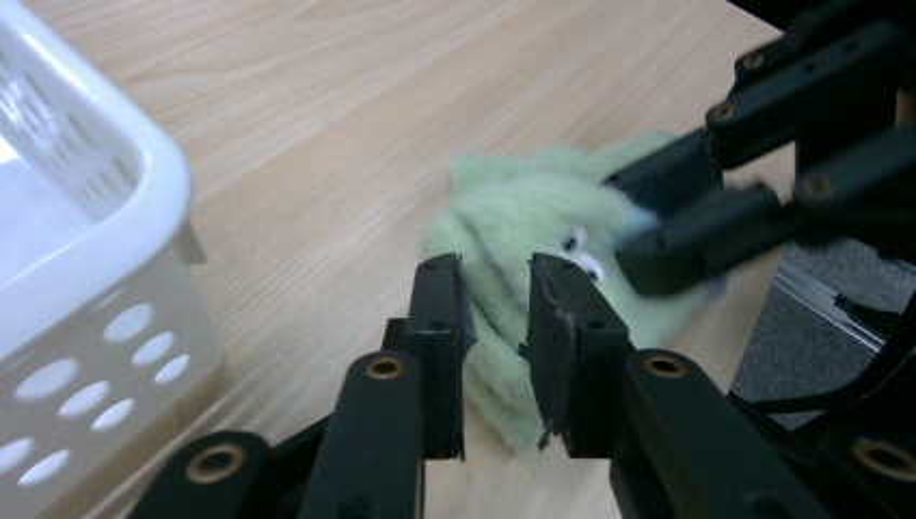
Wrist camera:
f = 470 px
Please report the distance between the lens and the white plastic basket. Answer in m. 0.083m.
